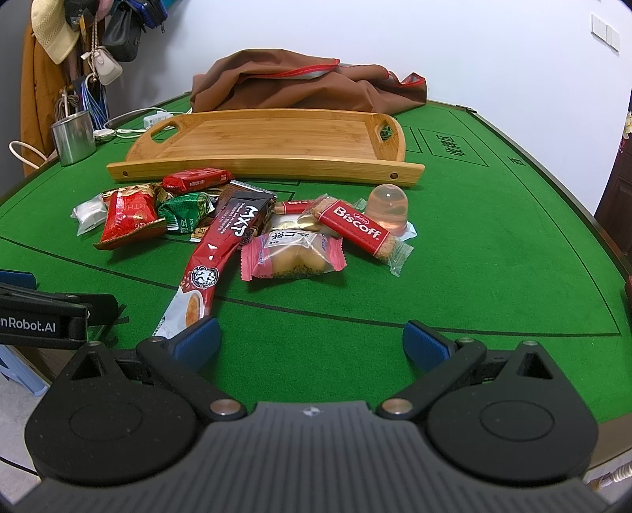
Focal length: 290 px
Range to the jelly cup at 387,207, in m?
The camera is 0.220 m from the jelly cup at 387,207.
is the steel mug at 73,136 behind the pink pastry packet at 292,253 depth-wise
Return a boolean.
true
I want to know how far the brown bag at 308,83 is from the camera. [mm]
Estimated at 458 mm.
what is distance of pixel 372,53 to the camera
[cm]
Maybe 76.1 cm.
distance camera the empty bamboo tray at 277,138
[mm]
385 mm, roughly.
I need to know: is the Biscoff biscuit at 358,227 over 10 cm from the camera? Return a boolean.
true
